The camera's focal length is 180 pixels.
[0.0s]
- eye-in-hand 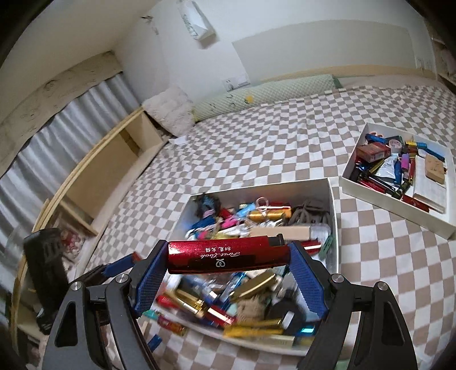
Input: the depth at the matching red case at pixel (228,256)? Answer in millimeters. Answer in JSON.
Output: {"answer_mm": 101}
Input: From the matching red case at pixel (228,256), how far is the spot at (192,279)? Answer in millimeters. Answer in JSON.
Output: {"answer_mm": 186}
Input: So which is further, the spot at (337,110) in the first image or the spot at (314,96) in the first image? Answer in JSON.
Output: {"answer": "spot at (314,96) in the first image"}
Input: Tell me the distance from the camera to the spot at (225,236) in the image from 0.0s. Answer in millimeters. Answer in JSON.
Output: {"answer_mm": 296}
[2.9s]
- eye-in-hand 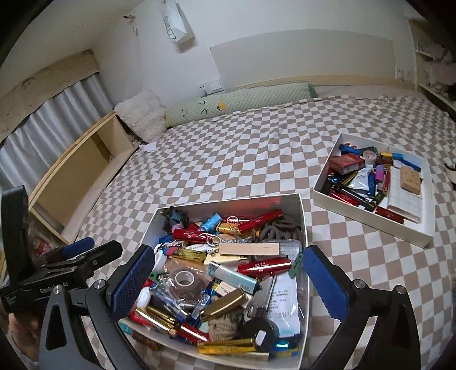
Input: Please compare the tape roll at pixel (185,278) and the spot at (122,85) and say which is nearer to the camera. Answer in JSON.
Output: {"answer": "tape roll at pixel (185,278)"}
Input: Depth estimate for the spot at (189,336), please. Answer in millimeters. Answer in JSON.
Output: {"answer_mm": 183}
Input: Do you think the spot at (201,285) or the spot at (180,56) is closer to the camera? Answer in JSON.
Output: {"answer": "spot at (201,285)"}
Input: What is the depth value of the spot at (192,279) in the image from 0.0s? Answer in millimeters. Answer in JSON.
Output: {"answer_mm": 251}
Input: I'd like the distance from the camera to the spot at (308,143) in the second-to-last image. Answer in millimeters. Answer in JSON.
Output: {"answer_mm": 467}
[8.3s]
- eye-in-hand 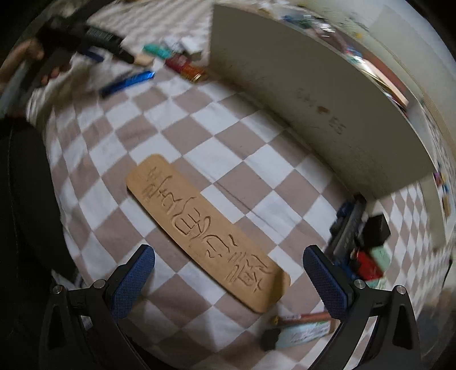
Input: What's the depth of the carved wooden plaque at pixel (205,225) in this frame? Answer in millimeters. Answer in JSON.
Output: {"answer_mm": 139}
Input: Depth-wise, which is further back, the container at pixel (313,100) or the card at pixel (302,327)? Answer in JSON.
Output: {"answer": "container"}
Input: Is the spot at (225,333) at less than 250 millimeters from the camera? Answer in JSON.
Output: {"answer": true}
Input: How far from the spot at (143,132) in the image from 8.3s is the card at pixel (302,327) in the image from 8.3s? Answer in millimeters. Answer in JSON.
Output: {"answer_mm": 245}
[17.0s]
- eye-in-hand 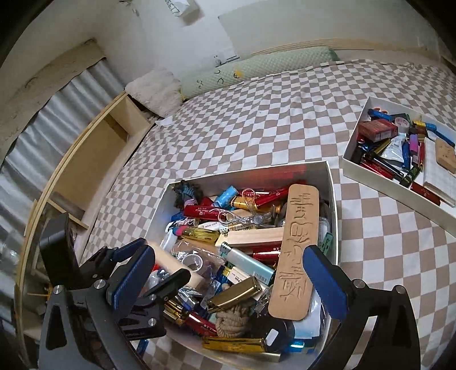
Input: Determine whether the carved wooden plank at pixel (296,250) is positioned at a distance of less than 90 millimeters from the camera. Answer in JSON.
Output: {"answer": false}
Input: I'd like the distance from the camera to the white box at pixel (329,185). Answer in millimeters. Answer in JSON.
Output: {"answer_mm": 199}
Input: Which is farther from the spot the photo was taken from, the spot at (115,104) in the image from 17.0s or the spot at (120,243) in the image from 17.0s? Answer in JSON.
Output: {"answer": "spot at (115,104) in the image from 17.0s"}
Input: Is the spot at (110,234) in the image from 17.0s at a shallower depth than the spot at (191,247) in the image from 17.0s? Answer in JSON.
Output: {"answer": false}
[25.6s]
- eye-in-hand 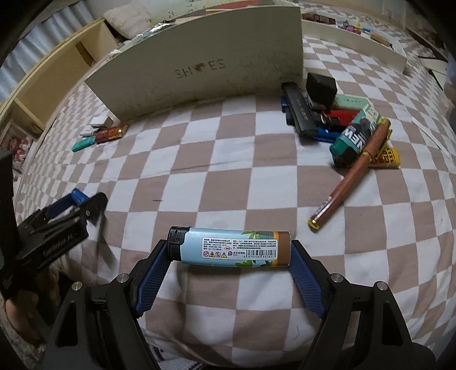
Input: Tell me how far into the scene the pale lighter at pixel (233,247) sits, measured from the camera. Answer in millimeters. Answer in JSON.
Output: {"answer_mm": 99}
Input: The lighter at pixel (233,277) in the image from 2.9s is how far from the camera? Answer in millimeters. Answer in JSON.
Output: {"answer_mm": 222}
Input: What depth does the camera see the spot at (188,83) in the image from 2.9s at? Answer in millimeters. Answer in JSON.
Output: {"answer_mm": 858}
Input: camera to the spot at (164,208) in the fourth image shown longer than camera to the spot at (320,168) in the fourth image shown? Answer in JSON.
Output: {"answer": true}
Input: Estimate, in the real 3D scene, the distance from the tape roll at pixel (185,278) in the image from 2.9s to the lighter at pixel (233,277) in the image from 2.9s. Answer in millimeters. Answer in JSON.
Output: {"answer_mm": 72}
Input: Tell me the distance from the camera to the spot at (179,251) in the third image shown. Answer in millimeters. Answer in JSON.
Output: {"answer_mm": 131}
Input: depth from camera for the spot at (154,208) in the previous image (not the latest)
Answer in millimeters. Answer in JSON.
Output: {"answer_mm": 489}
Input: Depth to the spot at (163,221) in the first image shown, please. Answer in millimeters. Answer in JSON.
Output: {"answer_mm": 517}
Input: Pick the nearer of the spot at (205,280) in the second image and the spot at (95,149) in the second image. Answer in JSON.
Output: {"answer": "spot at (205,280) in the second image"}
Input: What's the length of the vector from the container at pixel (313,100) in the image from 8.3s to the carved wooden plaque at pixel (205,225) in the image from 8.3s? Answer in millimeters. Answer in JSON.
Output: {"answer_mm": 153}
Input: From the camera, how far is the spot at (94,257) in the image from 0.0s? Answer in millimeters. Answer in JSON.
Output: {"answer_mm": 554}
